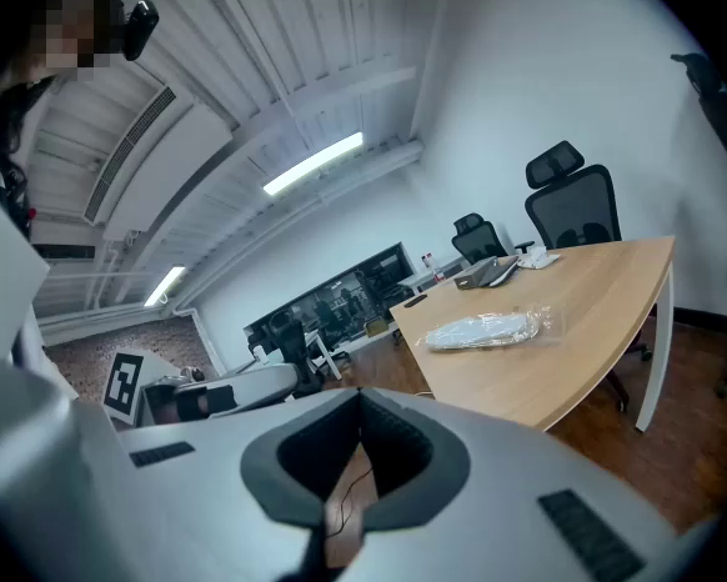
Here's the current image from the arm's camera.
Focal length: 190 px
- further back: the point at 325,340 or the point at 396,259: The point at 396,259
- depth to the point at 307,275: 11 feet
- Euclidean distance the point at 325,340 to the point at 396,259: 6 feet
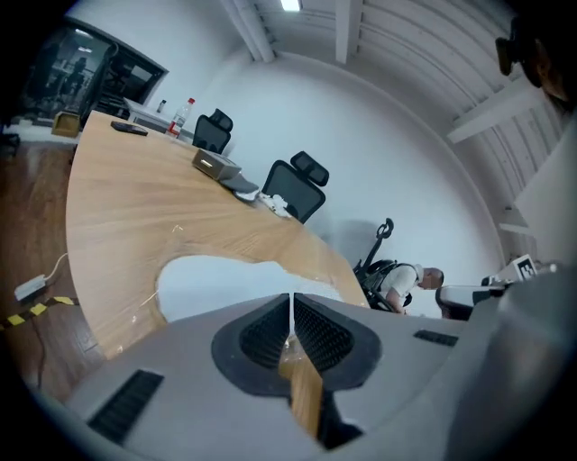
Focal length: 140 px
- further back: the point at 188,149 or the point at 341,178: The point at 341,178
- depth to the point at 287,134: 5 feet
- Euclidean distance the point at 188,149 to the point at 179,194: 2 feet
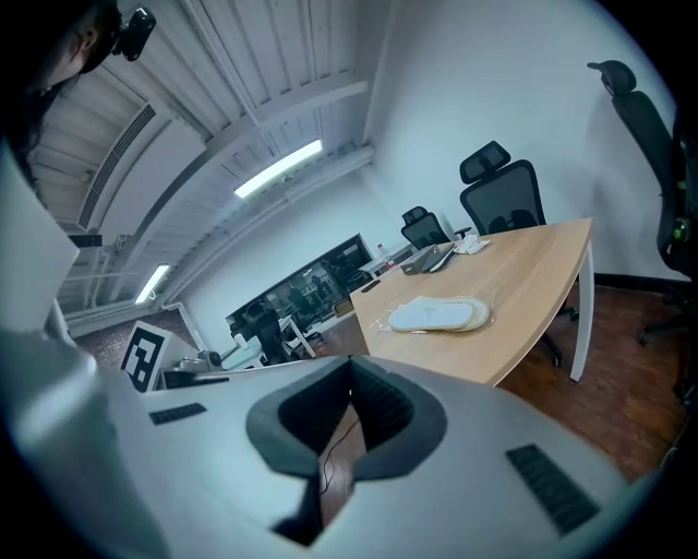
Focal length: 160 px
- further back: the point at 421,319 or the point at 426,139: The point at 426,139
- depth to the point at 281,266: 11 feet
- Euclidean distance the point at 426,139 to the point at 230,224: 11 feet
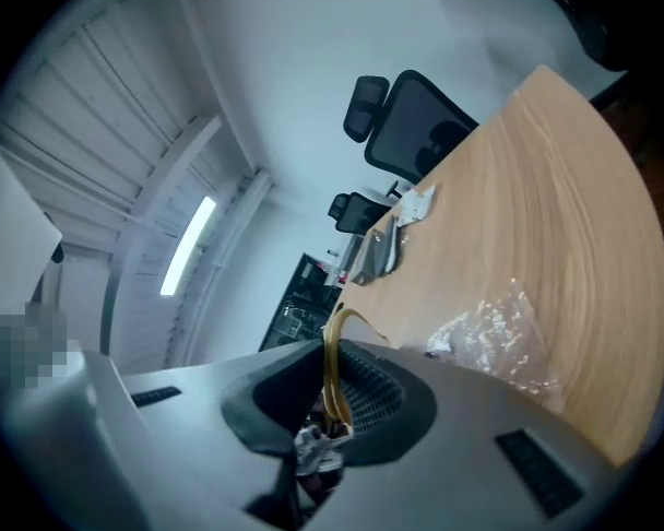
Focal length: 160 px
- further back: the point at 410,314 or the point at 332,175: The point at 332,175
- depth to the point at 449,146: 2 feet
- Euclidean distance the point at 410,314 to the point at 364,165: 6 feet
